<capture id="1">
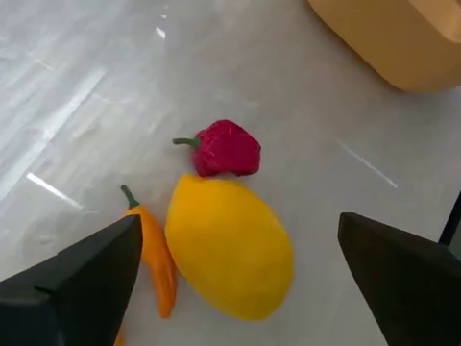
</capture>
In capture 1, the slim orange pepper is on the left.
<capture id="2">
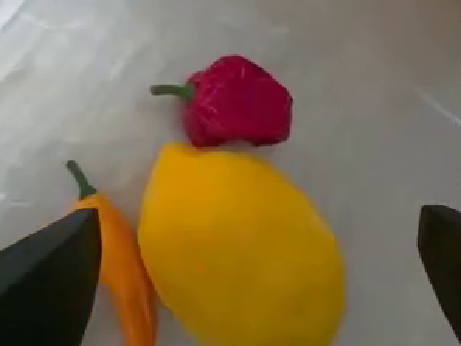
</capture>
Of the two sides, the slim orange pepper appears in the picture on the left.
